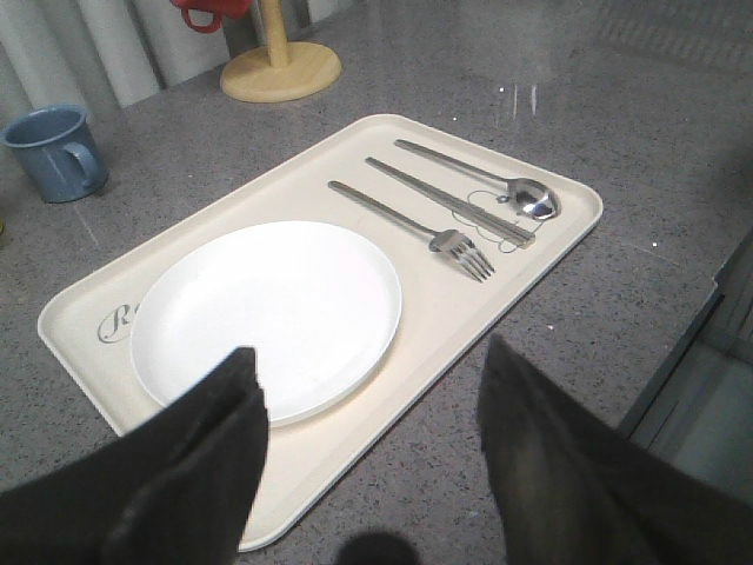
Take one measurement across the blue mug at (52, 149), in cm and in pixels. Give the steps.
Real size ≈ 9.5 cm
Opposite edges: (37, 110), (72, 199)
Apparent size = √((72 - 37)² + (199 - 110)²) = 96 px
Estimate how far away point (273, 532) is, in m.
0.294
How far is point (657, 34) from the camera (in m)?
0.686
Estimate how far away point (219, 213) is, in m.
0.513
